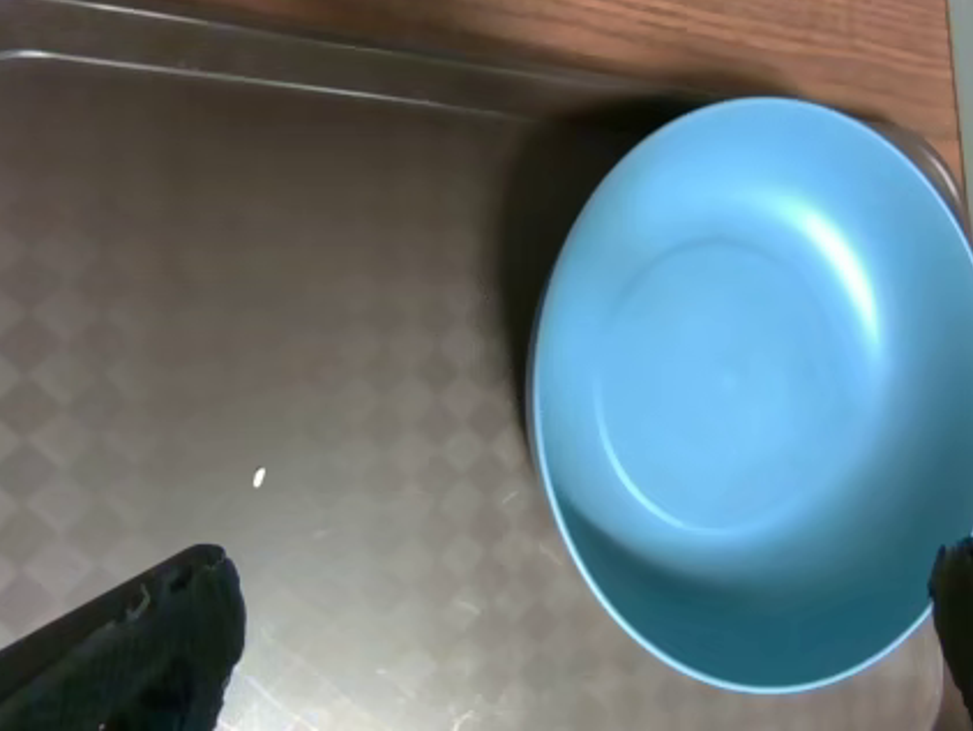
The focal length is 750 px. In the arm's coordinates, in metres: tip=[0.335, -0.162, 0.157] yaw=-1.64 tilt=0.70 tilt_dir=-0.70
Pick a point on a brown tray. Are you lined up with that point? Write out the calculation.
Brown tray: at (204, 224)
Where the gripper would land if it went straight down: (354, 461)
Offset right in the picture ≈ -0.047 m
Offset up in the picture ≈ 0.073 m
Picture right, in the arm's axes = (cos(yaw), sin(yaw)) = (cos(-1.64), sin(-1.64)) = (-0.069, -0.998)
Picture up, in the arm's axes = (-sin(yaw), cos(yaw)) = (0.998, -0.069)
Move = offset right × picture right + offset up × picture up = -0.047 × (-0.069, -0.998) + 0.073 × (0.998, -0.069) = (0.076, 0.042) m
Goal = tip + move = (0.335, -0.162) + (0.076, 0.042) = (0.411, -0.120) m
Length of the move = √(0.076² + 0.042²) = 0.087 m
Lined up (within 0.02 m)? 0.087 ≥ 0.02, so no
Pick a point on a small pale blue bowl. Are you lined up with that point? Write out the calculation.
Small pale blue bowl: at (768, 363)
Where the gripper would land if it went straight down: (354, 461)
Offset right in the picture ≈ 0.165 m
Offset up in the picture ≈ 0.035 m
Picture right, in the arm's axes = (cos(yaw), sin(yaw)) = (cos(-1.64), sin(-1.64)) = (-0.069, -0.998)
Picture up, in the arm's axes = (-sin(yaw), cos(yaw)) = (0.998, -0.069)
Move = offset right × picture right + offset up × picture up = 0.165 × (-0.069, -0.998) + 0.035 × (0.998, -0.069) = (0.024, -0.167) m
Goal = tip + move = (0.335, -0.162) + (0.024, -0.167) = (0.359, -0.329) m
Length of the move = √(0.024² + (-0.167)²) = 0.169 m
Lined up (within 0.02 m)? 0.169 ≥ 0.02, so no
